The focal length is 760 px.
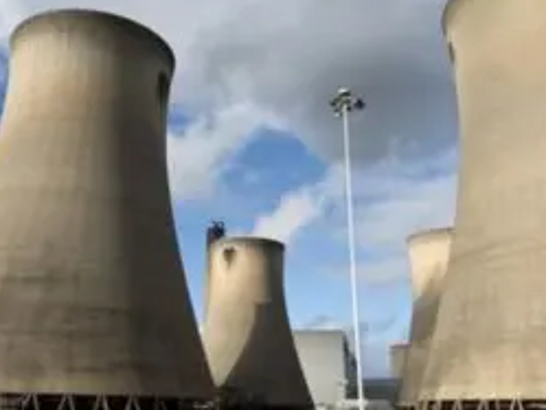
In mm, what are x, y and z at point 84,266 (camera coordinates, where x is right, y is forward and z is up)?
(-9962, 39426, -3245)

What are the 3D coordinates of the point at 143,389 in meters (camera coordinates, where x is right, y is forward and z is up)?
(-6.81, 39.22, -9.66)

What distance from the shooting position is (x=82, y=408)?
3931 cm

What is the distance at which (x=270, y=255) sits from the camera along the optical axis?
75.7 metres

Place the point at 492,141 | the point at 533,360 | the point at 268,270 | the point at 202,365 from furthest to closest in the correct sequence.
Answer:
the point at 268,270
the point at 202,365
the point at 492,141
the point at 533,360

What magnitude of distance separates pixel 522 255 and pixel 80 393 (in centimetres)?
2215

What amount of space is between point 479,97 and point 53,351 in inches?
985

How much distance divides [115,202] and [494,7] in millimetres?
22354

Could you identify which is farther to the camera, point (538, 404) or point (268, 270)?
point (268, 270)

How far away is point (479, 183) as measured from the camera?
3754 centimetres

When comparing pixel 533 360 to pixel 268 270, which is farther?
pixel 268 270

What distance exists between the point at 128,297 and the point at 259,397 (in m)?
34.8

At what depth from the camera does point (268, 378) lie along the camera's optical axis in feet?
240

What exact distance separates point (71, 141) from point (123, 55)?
6635 mm

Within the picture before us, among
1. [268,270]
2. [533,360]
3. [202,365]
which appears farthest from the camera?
[268,270]

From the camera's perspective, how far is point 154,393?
3955 centimetres

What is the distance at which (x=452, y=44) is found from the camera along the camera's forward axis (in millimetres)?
42974

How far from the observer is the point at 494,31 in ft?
128

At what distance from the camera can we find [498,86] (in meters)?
37.9

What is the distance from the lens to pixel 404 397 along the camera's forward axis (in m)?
57.8

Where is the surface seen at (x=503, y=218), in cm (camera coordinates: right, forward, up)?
(1051, 3536, -63)

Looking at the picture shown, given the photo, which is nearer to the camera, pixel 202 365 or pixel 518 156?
pixel 518 156

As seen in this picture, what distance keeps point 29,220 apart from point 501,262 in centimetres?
2375
